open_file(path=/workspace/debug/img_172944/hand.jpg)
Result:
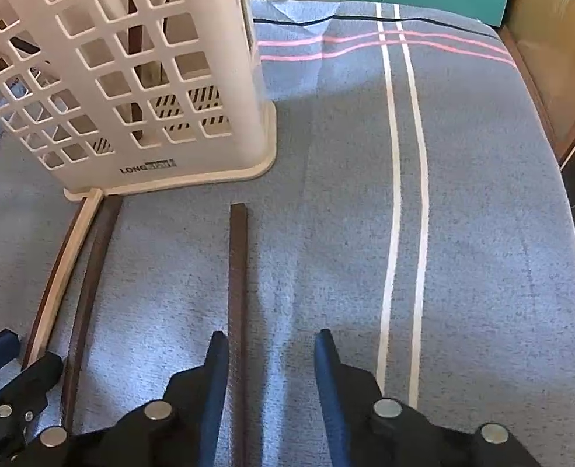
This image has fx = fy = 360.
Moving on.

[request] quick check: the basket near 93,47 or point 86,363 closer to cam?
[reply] The basket near 93,47.
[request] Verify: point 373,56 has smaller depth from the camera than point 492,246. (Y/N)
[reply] N.
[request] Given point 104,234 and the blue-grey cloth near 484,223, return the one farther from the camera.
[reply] Point 104,234.
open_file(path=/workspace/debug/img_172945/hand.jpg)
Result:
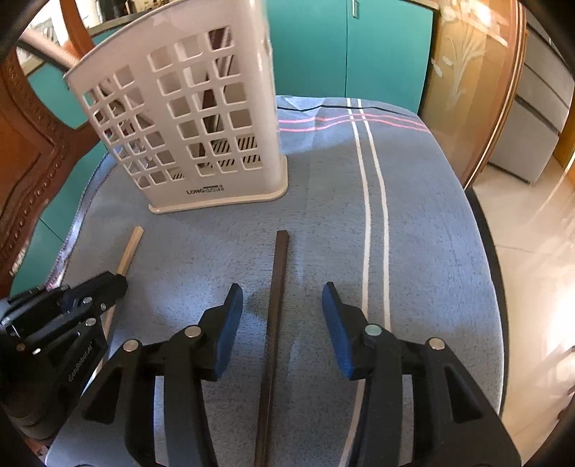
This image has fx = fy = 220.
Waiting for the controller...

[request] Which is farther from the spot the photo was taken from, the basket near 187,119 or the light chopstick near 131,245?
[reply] The light chopstick.
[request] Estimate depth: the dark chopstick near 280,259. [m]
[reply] 0.140m.
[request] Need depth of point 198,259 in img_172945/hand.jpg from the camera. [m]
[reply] 0.149m.
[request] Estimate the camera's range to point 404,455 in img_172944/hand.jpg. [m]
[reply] 0.061m.
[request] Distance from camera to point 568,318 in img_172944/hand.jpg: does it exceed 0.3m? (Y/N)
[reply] N.
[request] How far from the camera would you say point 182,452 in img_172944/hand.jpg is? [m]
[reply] 0.066m.
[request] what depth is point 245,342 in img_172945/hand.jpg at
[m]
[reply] 0.115m.
